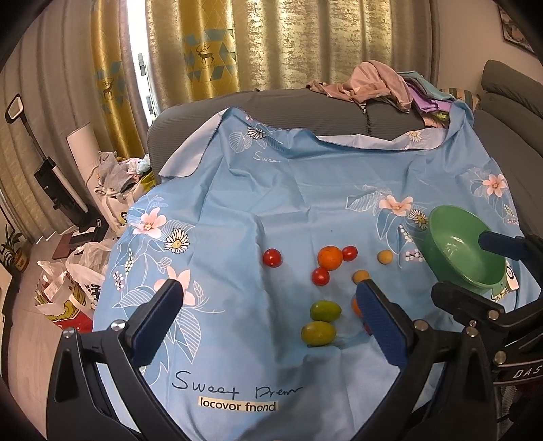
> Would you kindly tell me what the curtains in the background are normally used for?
They are normally used to cover a window for privacy and to block light.
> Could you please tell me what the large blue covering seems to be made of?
Fabric
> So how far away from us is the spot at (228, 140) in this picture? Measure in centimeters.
roughly 56.9 cm
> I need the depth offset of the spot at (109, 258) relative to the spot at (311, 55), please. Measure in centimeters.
roughly -42.0 cm
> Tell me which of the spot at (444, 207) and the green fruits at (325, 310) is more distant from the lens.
the spot at (444, 207)
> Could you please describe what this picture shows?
Black gripper fingers reach over a surface covered with a blue floral cloth, on which several colourful fruit-like items and a green bowl are placed, with a dark sofa and curtains behind.
